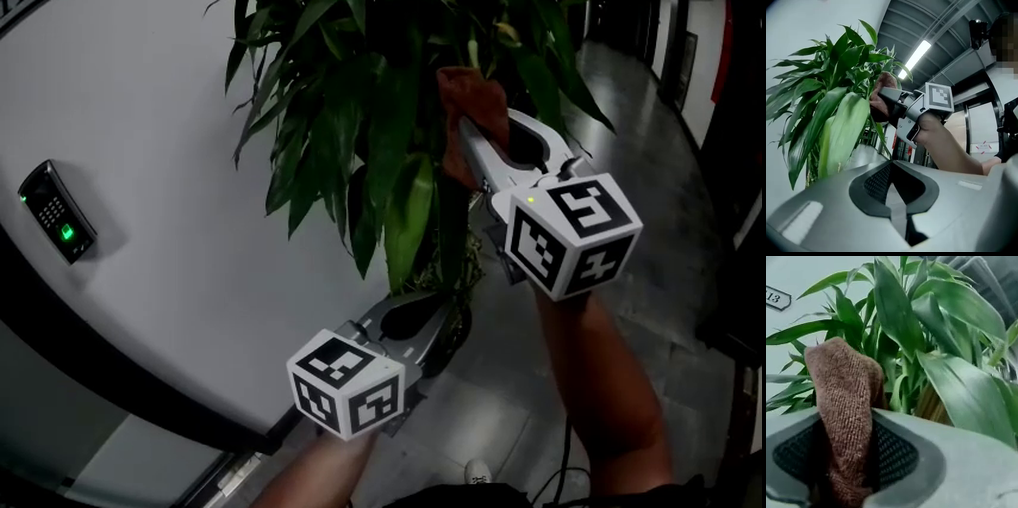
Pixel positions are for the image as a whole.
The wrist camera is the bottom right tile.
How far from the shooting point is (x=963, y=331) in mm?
159

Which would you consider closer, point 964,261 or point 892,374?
point 892,374

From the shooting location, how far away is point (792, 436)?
59 mm

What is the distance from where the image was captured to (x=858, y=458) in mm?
83

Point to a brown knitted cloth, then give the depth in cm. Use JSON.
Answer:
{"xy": [845, 378], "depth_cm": 8.8}

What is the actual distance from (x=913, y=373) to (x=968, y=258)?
1809mm

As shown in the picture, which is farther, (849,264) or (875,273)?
(849,264)

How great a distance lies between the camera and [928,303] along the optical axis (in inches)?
5.47

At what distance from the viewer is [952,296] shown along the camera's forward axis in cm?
13.5

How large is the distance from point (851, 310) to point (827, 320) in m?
0.060

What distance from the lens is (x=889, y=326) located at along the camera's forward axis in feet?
0.585

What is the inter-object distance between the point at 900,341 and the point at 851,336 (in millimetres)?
117

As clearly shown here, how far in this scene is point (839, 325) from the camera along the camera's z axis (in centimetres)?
22.5

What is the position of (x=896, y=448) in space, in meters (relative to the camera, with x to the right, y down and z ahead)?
(0.003, 0.034, 0.079)

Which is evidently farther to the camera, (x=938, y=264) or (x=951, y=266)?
(x=951, y=266)

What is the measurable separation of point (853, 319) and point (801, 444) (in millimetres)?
196

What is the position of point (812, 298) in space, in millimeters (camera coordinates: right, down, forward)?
(-397, -416, 576)

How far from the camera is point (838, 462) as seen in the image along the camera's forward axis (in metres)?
0.081
